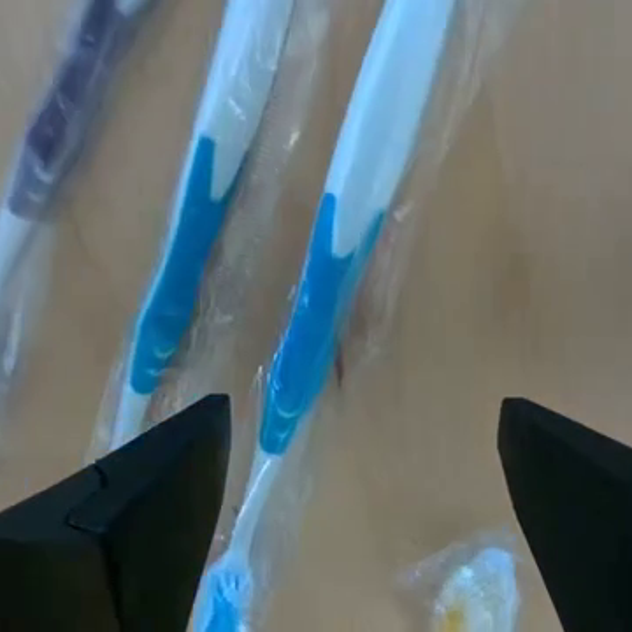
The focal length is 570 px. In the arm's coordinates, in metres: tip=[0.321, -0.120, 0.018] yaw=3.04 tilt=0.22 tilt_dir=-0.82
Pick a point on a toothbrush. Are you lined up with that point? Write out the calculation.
Toothbrush: pixel (378, 139)
Where the gripper would land: (369, 390)
Offset right in the picture ≈ 0.002 m
Offset up in the picture ≈ 0.052 m
Picture right, in the arm's axes = (cos(yaw), sin(yaw)) = (cos(3.04), sin(3.04)) = (-0.995, 0.101)
Picture up, in the arm's axes = (-sin(yaw), cos(yaw)) = (-0.101, -0.995)
Move = offset right × picture right + offset up × picture up = 0.002 × (-0.995, 0.101) + 0.052 × (-0.101, -0.995) = (-0.007, -0.052) m
Goal = tip + move = (0.321, -0.120) + (-0.007, -0.052) = (0.314, -0.172) m
Length of the move = √((-0.007)² + (-0.052)²) = 0.052 m
Lined up (within 0.02 m)? 0.052 ≥ 0.02, so no
